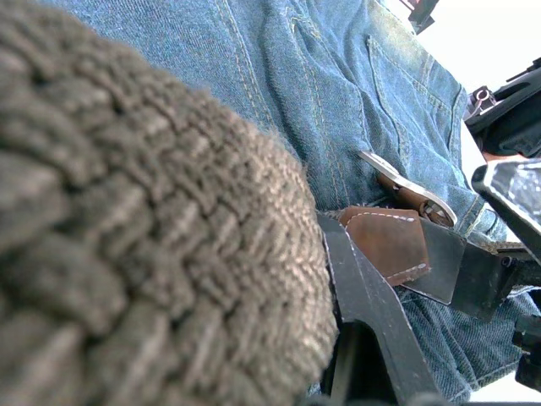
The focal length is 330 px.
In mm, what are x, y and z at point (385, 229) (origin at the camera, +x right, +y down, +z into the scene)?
(40, 9, 115)

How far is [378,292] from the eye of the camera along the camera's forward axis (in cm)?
6.6

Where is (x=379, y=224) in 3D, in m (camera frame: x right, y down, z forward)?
(0.037, 0.007, 0.115)

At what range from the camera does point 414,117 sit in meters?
0.297

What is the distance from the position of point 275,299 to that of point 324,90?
136 mm

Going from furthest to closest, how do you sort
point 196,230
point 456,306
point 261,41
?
point 261,41, point 456,306, point 196,230

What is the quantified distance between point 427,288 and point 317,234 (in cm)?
8.2

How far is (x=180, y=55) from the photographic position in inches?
5.34

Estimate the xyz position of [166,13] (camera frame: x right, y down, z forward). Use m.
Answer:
(-0.043, -0.078, 0.136)

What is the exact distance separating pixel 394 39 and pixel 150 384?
0.369 meters

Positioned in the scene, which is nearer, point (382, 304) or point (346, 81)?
point (382, 304)

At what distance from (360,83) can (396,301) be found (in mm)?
221

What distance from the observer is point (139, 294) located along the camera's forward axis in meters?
0.041

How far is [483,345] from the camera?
6.97 inches

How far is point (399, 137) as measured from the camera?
24.4 cm

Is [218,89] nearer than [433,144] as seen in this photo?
Yes

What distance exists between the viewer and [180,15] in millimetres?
140

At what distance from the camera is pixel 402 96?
300 mm

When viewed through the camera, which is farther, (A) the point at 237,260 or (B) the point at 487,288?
(B) the point at 487,288

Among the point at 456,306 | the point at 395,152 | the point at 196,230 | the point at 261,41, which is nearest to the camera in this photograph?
the point at 196,230

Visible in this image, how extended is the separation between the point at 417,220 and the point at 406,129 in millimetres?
160

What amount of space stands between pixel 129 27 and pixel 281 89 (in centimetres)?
6.7

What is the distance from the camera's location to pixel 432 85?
14.00 inches
